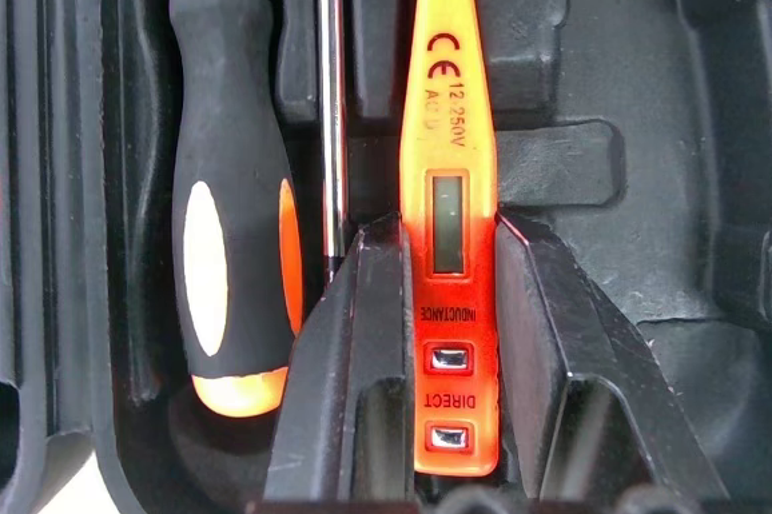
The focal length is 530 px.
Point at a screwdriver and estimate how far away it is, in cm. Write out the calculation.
Pixel: (235, 230)
Opposite edges: (176, 153), (282, 143)
Size in pixels = √((282 - 176)² + (153 - 143)²) = 106 px
Physical size ≈ 2.0 cm
Distance from the camera = focal length · physical size / size in pixels = 530 · 2.0 / 106 = 10.0 cm
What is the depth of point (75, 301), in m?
0.097
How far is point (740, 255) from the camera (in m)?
0.107
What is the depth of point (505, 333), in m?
0.085
